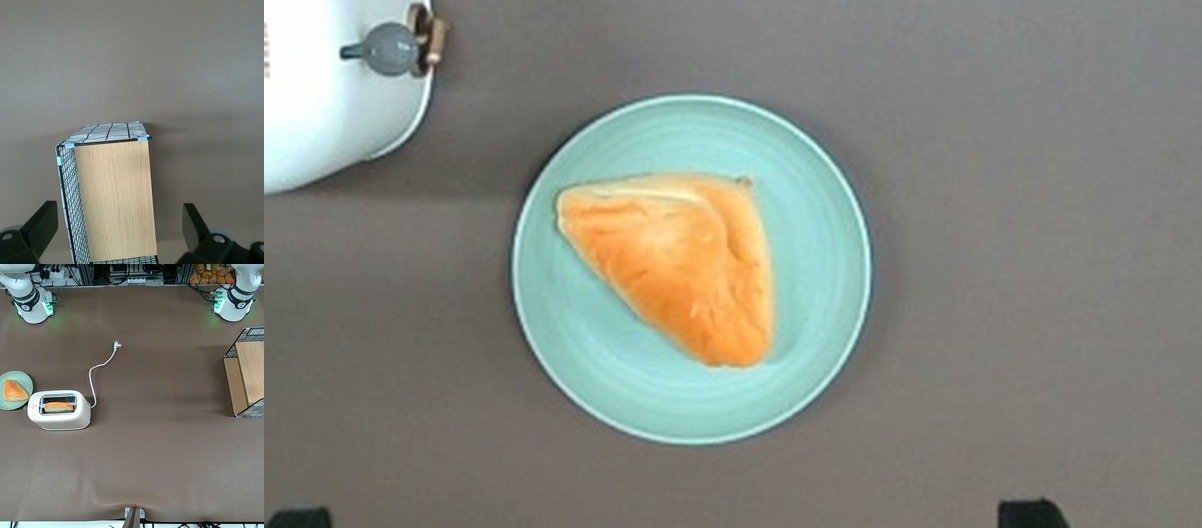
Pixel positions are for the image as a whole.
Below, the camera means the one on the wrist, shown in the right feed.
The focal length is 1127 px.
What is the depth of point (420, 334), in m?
0.649
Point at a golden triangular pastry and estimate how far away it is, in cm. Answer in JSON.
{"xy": [673, 266], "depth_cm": 59.7}
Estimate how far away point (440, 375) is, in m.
0.651
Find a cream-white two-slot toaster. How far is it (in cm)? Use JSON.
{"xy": [286, 51], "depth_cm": 47.0}
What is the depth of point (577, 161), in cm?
62.7
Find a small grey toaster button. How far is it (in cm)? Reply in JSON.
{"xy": [399, 45], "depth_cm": 50.2}
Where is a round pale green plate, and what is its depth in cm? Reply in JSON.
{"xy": [810, 193], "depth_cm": 63.3}
